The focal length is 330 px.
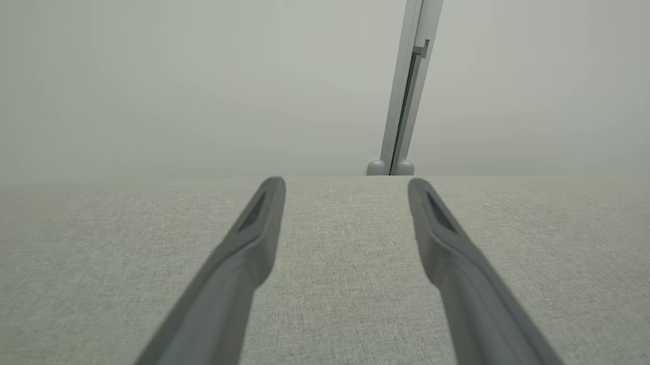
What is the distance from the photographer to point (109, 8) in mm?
531

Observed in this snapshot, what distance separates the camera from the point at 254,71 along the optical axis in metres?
0.600

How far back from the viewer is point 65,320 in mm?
216

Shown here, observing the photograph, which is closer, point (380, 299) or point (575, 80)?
point (380, 299)

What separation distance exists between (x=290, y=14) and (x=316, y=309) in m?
0.505

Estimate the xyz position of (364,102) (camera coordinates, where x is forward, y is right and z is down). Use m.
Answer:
(0.648, 0.082, -0.163)

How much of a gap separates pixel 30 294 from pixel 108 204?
0.119 meters

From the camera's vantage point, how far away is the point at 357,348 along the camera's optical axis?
0.202 m

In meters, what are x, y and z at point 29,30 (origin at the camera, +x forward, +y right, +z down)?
(0.537, -0.482, -0.248)

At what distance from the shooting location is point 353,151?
70.0 centimetres

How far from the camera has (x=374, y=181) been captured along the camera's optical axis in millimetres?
403

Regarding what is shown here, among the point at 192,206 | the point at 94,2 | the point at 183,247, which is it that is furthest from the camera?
the point at 94,2

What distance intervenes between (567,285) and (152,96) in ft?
2.202

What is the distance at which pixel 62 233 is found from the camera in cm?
29.3

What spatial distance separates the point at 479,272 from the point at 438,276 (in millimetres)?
12

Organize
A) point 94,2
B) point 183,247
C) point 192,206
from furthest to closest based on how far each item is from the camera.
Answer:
point 94,2 → point 192,206 → point 183,247

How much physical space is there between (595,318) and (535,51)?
1.958 feet

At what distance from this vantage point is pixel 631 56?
635 millimetres

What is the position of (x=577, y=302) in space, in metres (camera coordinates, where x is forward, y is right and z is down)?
(0.233, 0.195, 0.094)

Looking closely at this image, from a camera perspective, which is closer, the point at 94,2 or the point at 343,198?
the point at 343,198

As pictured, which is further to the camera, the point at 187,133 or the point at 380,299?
the point at 187,133

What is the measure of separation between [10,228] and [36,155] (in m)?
0.452

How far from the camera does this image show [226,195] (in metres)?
0.361
